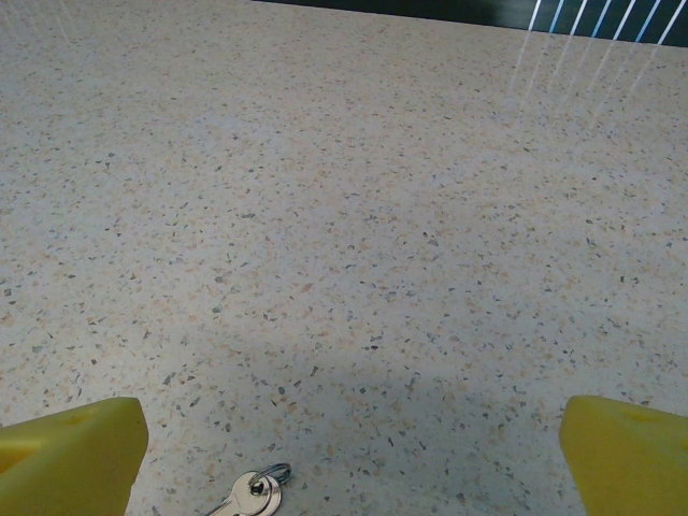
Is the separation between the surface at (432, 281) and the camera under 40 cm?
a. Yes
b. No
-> a
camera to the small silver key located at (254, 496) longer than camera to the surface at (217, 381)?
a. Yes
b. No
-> b
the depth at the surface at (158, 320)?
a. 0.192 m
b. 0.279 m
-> a
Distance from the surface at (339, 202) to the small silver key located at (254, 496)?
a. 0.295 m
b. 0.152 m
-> b
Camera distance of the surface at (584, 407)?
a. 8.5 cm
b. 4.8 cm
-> a
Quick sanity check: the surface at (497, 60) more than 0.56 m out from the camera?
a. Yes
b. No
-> b
